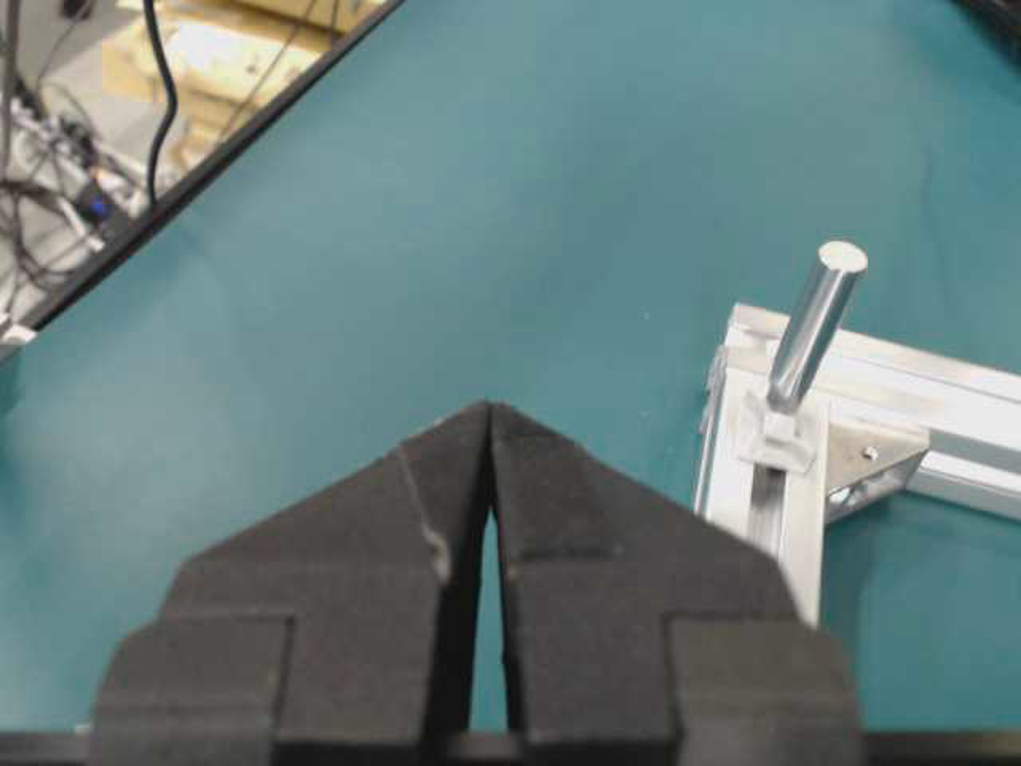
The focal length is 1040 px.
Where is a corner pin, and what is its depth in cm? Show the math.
Location: (809, 332)
Endpoints: (790, 315), (833, 335)
Apparent size = √((833 - 790)² + (335 - 315)²) = 47 px
Actual size ≈ 1.2 cm
Depth = focal length · actual size / apparent size = 1040 · 1.2 / 47 = 26.6 cm
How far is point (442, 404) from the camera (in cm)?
30.5
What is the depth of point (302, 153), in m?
0.375
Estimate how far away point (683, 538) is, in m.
0.091
